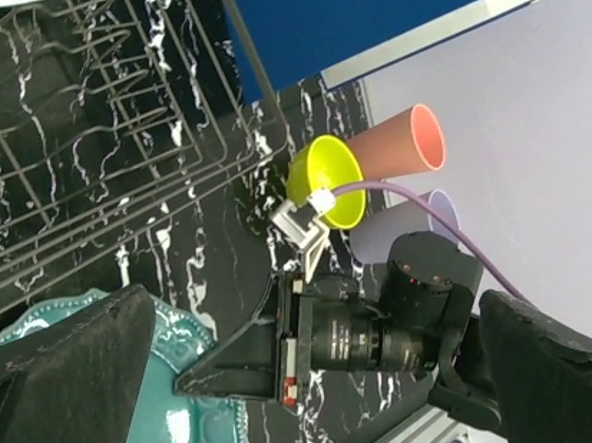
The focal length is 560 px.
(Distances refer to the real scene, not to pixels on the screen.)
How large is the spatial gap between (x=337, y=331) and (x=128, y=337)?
31.4cm

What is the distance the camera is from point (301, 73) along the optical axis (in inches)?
23.41

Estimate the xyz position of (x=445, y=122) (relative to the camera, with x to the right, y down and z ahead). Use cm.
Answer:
(23.8, -15.7, 87.9)

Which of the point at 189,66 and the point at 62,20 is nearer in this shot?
the point at 62,20

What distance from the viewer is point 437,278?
38.6cm

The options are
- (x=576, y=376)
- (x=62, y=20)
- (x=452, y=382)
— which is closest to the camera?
(x=576, y=376)

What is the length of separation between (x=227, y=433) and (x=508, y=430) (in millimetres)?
383

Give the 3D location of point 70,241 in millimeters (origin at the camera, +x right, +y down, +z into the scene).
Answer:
(-176, 16, 448)

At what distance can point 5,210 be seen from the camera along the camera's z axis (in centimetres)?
41.4

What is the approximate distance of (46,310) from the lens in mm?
398

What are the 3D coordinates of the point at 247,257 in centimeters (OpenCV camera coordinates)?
(-5.1, 3.8, 59.4)

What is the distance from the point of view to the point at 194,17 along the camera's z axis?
60.9 centimetres

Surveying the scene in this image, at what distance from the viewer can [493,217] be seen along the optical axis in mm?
841

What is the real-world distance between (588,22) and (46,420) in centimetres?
84.5

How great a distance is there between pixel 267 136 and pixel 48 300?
33.1 centimetres

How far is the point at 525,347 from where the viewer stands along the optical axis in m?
0.115

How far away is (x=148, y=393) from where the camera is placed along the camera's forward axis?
1.490 feet

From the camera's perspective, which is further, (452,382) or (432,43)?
(432,43)

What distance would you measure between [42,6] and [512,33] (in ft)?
2.080

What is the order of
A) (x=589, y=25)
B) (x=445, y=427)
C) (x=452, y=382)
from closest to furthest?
1. (x=452, y=382)
2. (x=589, y=25)
3. (x=445, y=427)

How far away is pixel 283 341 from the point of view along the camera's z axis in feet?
1.386

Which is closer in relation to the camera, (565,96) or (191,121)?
(191,121)

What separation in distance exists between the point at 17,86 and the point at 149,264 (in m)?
0.176
